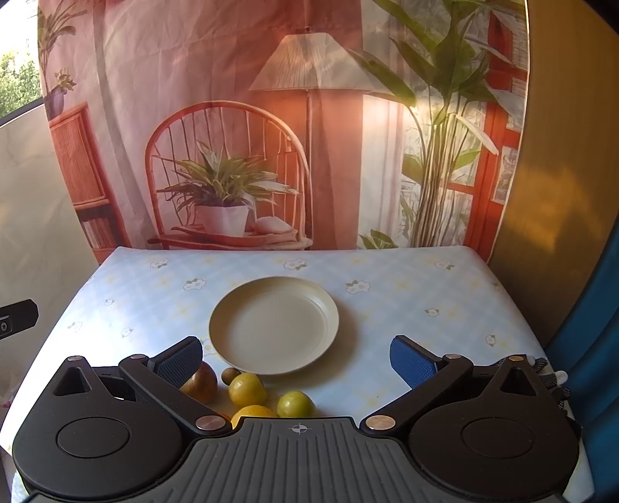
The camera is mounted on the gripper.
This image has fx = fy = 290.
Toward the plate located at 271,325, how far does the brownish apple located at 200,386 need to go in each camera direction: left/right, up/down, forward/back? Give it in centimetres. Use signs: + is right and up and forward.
(7.5, 5.3, 13.2)

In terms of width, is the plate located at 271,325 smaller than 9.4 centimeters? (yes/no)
No.

